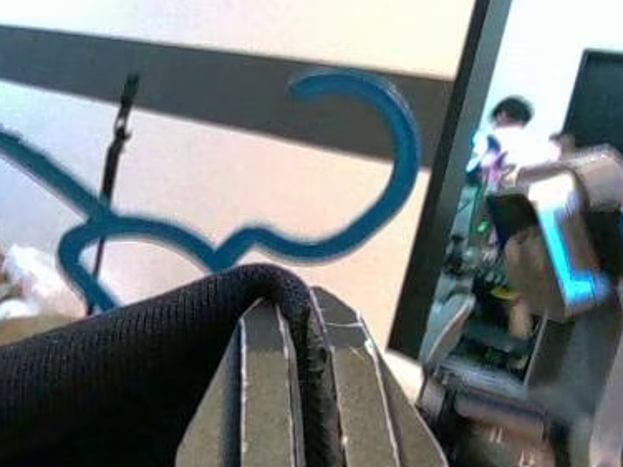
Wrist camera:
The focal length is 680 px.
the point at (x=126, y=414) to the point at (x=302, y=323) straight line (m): 0.030
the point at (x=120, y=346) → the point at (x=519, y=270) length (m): 0.147
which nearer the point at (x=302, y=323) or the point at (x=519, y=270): point at (x=302, y=323)
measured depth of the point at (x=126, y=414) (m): 0.096
